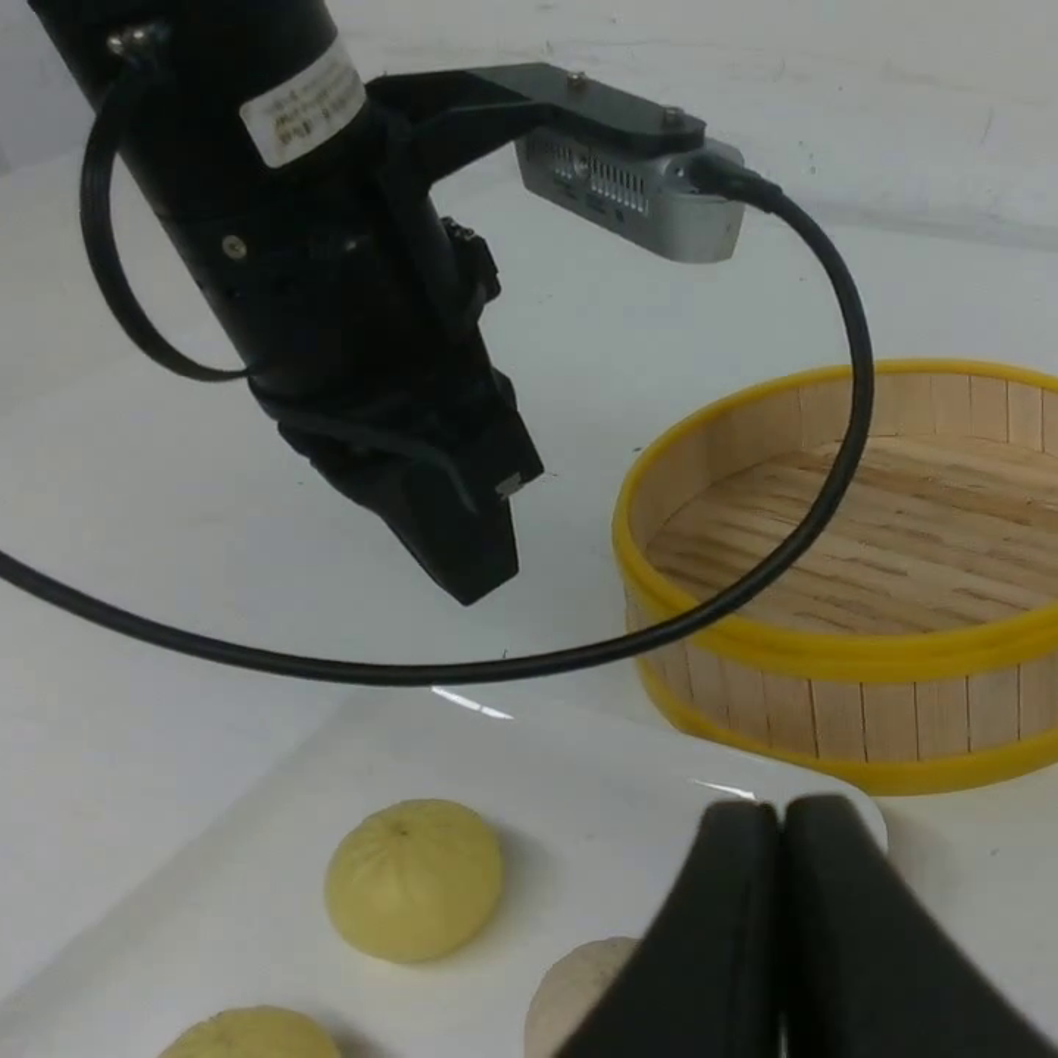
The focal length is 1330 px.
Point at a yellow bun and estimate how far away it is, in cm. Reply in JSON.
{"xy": [416, 869], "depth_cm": 41.8}
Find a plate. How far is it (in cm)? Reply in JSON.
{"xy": [592, 788], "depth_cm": 49.0}
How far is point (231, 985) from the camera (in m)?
0.437
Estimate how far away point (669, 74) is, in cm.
101.8
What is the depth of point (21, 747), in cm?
56.6
